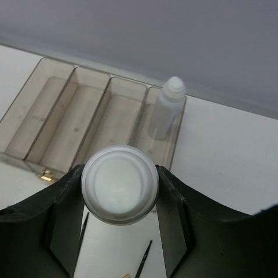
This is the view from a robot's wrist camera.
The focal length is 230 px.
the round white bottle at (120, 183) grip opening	3.8 cm
